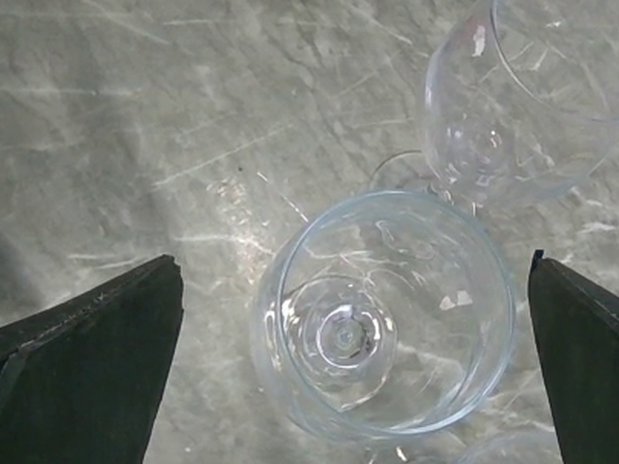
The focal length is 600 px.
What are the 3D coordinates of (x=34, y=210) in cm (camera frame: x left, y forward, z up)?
(15.1, 35.0, 1.3)

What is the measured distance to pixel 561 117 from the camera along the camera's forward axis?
39.0cm

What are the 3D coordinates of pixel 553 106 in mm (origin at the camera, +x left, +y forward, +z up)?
(-166, 391, 86)

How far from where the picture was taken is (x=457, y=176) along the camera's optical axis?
374 mm

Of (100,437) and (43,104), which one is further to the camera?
(43,104)

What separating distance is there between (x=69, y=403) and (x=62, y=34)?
331mm

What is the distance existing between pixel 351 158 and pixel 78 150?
0.158 m

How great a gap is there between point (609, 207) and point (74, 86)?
0.343m

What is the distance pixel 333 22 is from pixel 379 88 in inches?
2.17

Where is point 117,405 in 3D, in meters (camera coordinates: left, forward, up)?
(0.036, 0.119, -0.032)

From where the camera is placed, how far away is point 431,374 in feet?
1.130

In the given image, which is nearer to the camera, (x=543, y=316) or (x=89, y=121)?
(x=543, y=316)

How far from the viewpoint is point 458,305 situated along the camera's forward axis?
35.5 cm

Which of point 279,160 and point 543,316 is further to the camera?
point 279,160

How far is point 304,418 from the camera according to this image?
334 millimetres

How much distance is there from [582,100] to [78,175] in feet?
1.070

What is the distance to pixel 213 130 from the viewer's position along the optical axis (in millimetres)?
369

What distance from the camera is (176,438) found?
0.328 meters

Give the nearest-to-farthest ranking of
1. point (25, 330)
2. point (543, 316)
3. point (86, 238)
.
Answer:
point (25, 330) → point (543, 316) → point (86, 238)

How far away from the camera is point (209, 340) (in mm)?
340

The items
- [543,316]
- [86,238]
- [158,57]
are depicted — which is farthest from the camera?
[158,57]

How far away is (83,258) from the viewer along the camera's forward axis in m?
0.346

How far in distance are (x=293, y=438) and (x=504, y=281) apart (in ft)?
0.494
